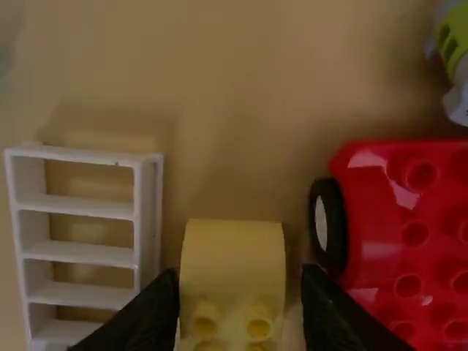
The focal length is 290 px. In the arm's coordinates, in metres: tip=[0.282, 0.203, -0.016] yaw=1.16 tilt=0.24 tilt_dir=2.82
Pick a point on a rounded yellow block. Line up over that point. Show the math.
Rounded yellow block: pixel (232, 252)
Where the gripper would land: (241, 281)
Offset right in the picture ≈ -0.002 m
Offset up in the picture ≈ 0.015 m
Picture right, in the arm's axes = (cos(yaw), sin(yaw)) = (cos(1.16), sin(1.16)) = (0.399, 0.917)
Picture up, in the arm's axes = (-sin(yaw), cos(yaw)) = (-0.917, 0.399)
Move = offset right × picture right + offset up × picture up = -0.002 × (0.399, 0.917) + 0.015 × (-0.917, 0.399) = (-0.015, 0.004) m
New position = tip + move = (0.282, 0.203) + (-0.015, 0.004) = (0.267, 0.207) m
Distance to move = √((-0.015)² + 0.004²) = 0.016 m
Lined up to begin with (within 0.02 m)? 0.016 < 0.02, so yes
